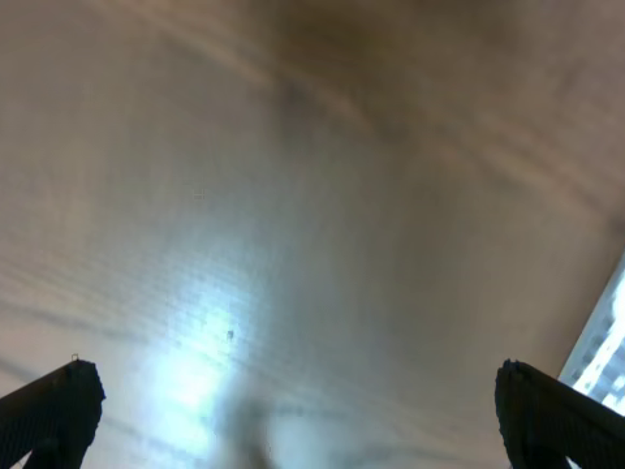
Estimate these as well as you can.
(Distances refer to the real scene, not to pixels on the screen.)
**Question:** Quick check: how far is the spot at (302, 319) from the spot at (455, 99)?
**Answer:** 167 millimetres

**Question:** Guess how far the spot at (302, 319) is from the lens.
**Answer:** 278 millimetres

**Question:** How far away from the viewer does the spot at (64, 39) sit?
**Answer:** 241 millimetres

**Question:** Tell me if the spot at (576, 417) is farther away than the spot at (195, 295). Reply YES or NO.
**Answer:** NO

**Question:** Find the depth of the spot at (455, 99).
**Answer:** 259 millimetres

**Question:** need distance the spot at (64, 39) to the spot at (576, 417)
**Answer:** 293 millimetres

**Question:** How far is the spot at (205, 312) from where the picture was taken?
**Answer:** 273 millimetres

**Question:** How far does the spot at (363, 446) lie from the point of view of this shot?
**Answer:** 297 millimetres

